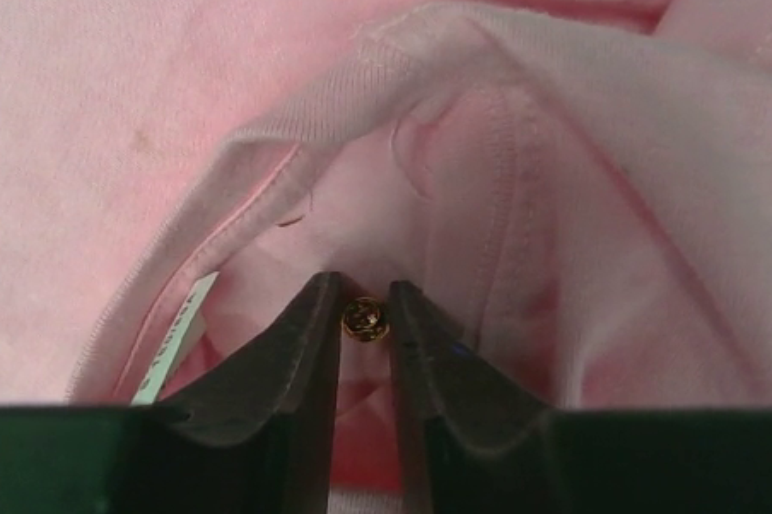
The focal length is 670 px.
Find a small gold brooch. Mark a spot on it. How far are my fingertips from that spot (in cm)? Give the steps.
Where the fingertips would meet: pixel (364, 290), depth ≈ 14.9 cm
Small gold brooch: pixel (366, 321), depth ≈ 15.2 cm
Forward = object depth − fingertip depth = 15.2 − 14.9 = 0.3 cm
Right of the fingertips ≈ 0.0 cm
Down from the fingertips ≈ 0.7 cm
Total distance = √(forward² + right² + down²) = √(0.3² + 0.0² + 0.7²) = 0.8 cm
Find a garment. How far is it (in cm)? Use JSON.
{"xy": [94, 50], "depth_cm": 14.2}
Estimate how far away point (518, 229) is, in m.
0.12
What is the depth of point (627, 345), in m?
0.12
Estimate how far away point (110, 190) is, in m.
0.15
